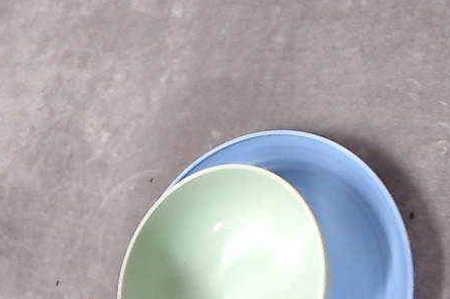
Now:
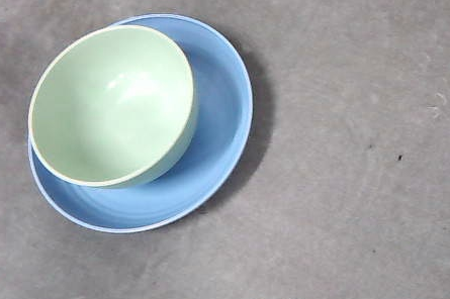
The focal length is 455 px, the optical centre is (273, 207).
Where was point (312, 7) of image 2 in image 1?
[274, 67]
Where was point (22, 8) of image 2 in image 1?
[14, 156]
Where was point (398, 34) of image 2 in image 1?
[375, 67]
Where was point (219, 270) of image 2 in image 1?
out of view
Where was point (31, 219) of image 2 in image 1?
out of view
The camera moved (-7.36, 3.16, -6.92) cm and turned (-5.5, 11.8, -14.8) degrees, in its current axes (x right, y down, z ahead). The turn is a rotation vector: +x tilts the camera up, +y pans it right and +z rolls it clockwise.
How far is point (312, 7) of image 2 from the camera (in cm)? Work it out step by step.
In image 1: (274, 67)
Lens distortion: small
Without the rotation = (274, 67) rotated by (5.5, -11.8, 14.8) degrees = (222, 9)
Shift in x = 222 - 312 = -90 px
Pixels from centre = 222 - 273 = -51 px
Depth = (focal length × move right - pixels from centre × move ahead) / shift = (455 × (-7.36) - (-51) × (-6.92)) / (-90) = (-3348.8 - 352.92) / (-90) = -3701.72 / (-90) = 41.1 cm
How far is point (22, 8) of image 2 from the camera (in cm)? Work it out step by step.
In image 1: (14, 156)
Lens distortion: small
Without the rotation = (14, 156) rotated by (5.5, -11.8, 14.8) degrees = (-103, 9)
Shift in x = -103 - 22 = -125 px
Pixels from centre = -103 - 273 = -376 px
Depth = (focal length × move right - pixels from centre × move ahead) / shift = (455 × (-7.36) - (-376) × (-6.92)) / (-125) = (-3348.8 - 2601.92) / (-125) = -5950.72 / (-125) = 47.6 cm
